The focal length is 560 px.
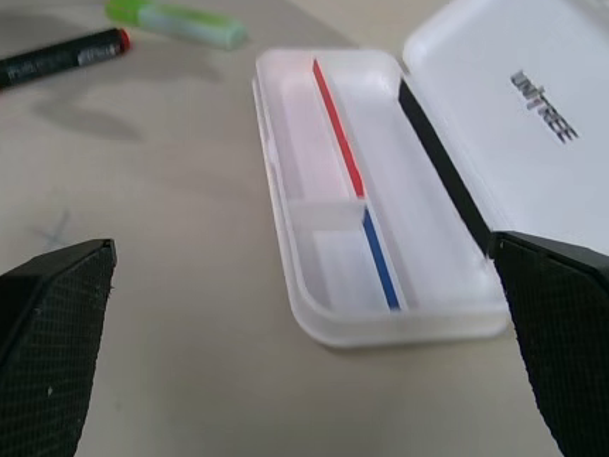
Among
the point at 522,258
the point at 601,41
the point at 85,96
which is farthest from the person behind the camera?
the point at 85,96

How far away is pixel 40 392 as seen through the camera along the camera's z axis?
0.223 ft

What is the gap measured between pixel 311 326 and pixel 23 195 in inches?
5.95

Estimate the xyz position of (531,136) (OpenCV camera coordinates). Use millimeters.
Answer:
(92, -38, 232)

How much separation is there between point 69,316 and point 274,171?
187mm

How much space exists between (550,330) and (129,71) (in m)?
0.312

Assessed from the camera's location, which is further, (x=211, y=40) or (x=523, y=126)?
(x=211, y=40)

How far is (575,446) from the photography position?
0.080m

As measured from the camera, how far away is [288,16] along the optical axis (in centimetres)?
40.6

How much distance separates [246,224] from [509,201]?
0.111m

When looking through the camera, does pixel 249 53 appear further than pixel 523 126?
Yes

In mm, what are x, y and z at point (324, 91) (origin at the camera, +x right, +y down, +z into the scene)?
(11, -77, 313)

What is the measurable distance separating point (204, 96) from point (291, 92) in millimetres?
51

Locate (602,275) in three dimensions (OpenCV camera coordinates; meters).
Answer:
(0.040, 0.006, 0.077)

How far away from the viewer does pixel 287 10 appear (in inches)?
16.26

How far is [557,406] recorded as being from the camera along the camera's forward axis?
0.276 feet

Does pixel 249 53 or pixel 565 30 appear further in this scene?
pixel 249 53

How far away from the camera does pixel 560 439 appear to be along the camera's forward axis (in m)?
0.084

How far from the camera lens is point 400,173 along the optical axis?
10.66 inches

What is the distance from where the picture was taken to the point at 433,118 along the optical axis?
28.5 centimetres

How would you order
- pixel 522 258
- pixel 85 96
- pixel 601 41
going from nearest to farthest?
1. pixel 522 258
2. pixel 601 41
3. pixel 85 96

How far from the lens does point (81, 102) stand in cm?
31.1

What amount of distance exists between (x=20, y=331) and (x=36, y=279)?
11 millimetres
